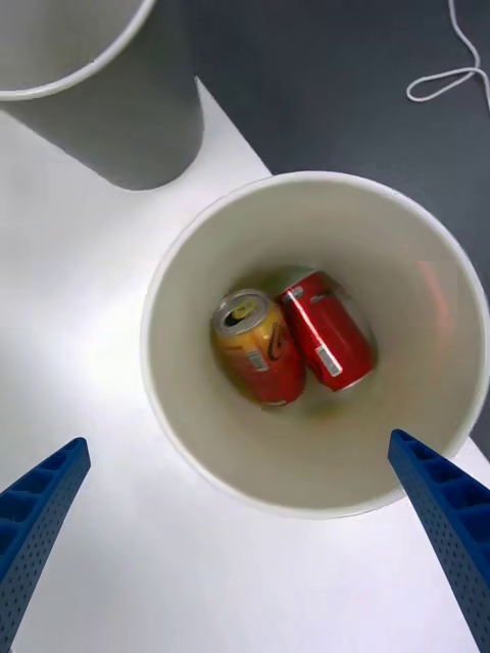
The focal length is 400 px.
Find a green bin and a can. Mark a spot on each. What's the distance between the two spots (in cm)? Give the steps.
Green bin: at (173, 409), depth ≈ 26.5 cm
Can: at (256, 349), depth ≈ 35.8 cm
Difference in the image plane ≈ 6.8 cm
Depth difference = 35.8 - 26.5 = 9.3 cm
Straight-line distance = √(difference in the image plane² + depth difference²) = √(6.8² + 9.3²) = 11.5 cm
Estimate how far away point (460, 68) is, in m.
1.106
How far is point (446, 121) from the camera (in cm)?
110.5
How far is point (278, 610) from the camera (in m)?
0.461
